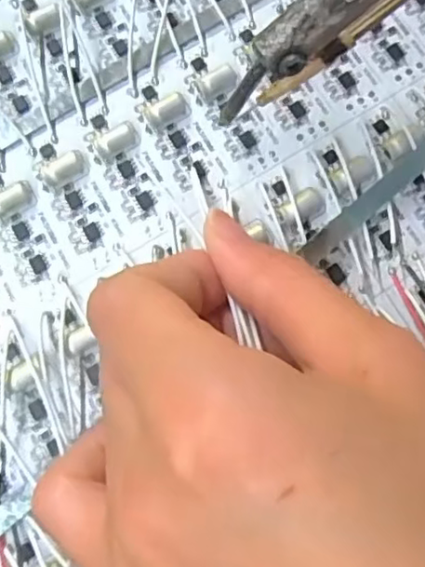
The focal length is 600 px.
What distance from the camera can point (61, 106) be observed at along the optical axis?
17.7cm

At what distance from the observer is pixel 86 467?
0.15 metres

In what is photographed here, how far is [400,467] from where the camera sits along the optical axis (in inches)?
4.19

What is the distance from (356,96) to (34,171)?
10.1 centimetres

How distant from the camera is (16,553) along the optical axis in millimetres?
170

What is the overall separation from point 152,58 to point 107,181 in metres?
0.04

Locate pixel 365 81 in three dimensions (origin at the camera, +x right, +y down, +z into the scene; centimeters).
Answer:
(4.7, -6.3, 18.0)

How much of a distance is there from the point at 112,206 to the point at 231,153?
0.04 metres

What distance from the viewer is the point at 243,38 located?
0.18m

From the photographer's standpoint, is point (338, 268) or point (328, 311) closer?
point (328, 311)

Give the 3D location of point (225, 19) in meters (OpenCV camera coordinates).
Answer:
(0.004, -0.084, 0.179)

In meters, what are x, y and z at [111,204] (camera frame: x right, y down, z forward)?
(-0.030, -0.025, 0.179)

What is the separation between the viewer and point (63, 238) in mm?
178

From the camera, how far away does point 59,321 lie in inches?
6.95

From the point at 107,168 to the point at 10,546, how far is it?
0.10 m

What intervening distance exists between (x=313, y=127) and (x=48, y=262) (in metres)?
0.09

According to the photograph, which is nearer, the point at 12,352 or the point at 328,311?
the point at 328,311

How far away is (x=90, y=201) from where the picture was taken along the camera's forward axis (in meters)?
0.18

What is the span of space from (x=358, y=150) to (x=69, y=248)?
9.1cm

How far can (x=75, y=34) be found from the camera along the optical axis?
18.0 cm
